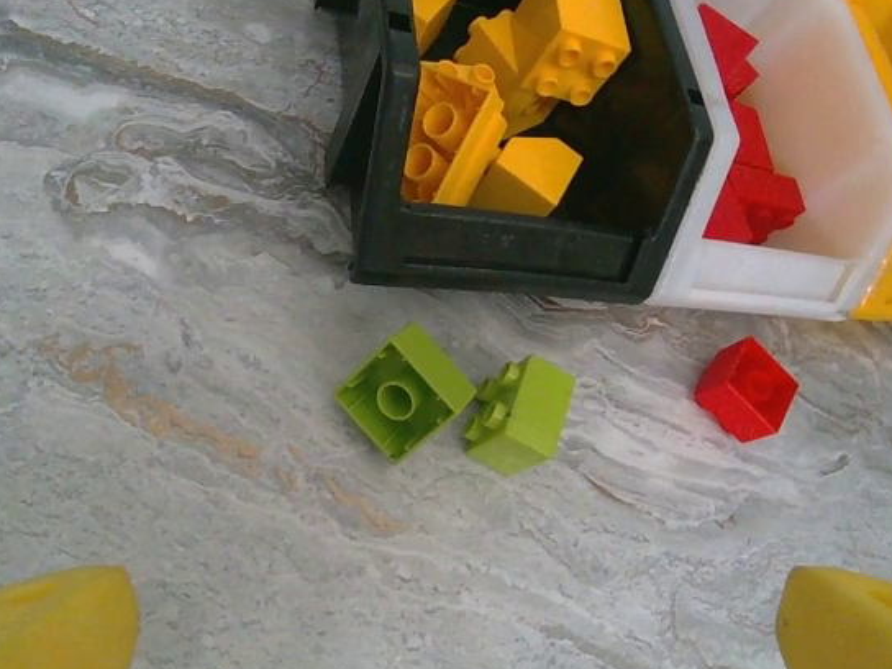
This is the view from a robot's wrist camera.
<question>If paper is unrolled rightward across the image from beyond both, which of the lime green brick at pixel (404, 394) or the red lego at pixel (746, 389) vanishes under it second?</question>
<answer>the red lego</answer>
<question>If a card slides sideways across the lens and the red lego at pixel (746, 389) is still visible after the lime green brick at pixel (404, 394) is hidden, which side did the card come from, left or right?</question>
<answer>left</answer>
